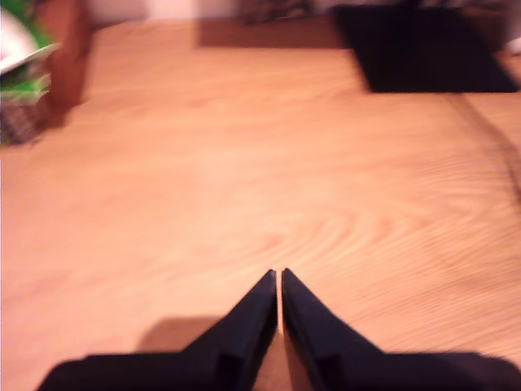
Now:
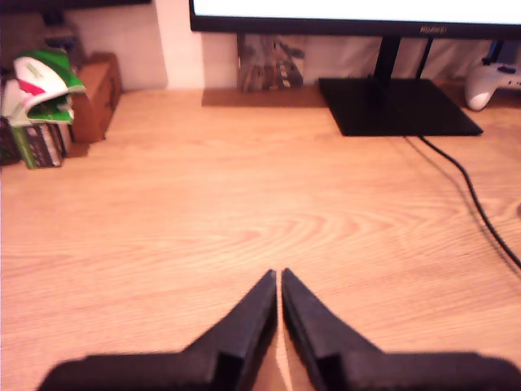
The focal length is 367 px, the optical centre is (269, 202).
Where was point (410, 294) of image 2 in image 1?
[454, 314]
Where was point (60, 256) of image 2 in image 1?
[56, 276]
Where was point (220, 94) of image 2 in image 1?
[218, 28]
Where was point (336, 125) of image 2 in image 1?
[360, 77]
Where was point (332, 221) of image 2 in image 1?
[364, 217]
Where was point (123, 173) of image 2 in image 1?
[114, 152]
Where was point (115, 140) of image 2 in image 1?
[98, 102]
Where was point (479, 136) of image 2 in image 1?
[520, 92]
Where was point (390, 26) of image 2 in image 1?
out of view
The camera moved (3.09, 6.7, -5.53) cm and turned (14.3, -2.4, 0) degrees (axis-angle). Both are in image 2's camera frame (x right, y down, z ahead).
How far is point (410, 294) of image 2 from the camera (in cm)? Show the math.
In image 1: (454, 314)
Lens distortion: small
Corrected for the turn = (454, 314) rotated by (-14.3, 2.4, 0) degrees = (498, 429)
Parallax in y = 429 − 294 = 135 px
Pixels from centre = 429 − 202 = 227 px
Depth = (focal length × move down − pixels from centre × move ahead) ÷ parallax = (367 × 6.7 − 227 × (-5.53)) ÷ 135 = (2458.9 − (-1255.31)) ÷ 135 = 3714.21 ÷ 135 = 27.5 cm
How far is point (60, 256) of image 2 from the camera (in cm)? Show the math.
In image 1: (56, 276)
Lens distortion: small
Corrected for the turn = (56, 276) rotated by (-14.3, 2.4, 0) degrees = (59, 375)
Parallax in y = 375 − 256 = 119 px
Pixels from centre = 375 − 202 = 173 px
Depth = (focal length × move down − pixels from centre × move ahead) ÷ parallax = (367 × 6.7 − 173 × (-5.53)) ÷ 119 = (2458.9 − (-956.69)) ÷ 119 = 3415.59 ÷ 119 = 28.7 cm
